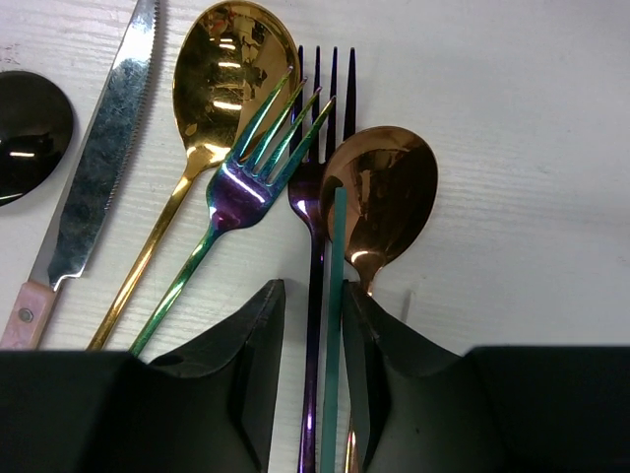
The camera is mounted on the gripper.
Which is the more faraway one, the teal stick at pixel (337, 296) or the gold spoon at pixel (222, 69)? Return JSON.
=> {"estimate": "teal stick"}
please estimate depth for point (612, 118)
In mm, please. Return JSON.
=> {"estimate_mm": 138}
please estimate depth for the purple fork handle at pixel (315, 255)
In mm, please. Return JSON.
=> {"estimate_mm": 147}
does the camera sit more than 100 mm from the copper spoon at pixel (389, 187)
Return JSON.
=> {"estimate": true}
Say whether point (241, 336) sits closer to the lens than the rainbow fork at pixel (240, 192) does. Return JSON.
=> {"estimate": true}
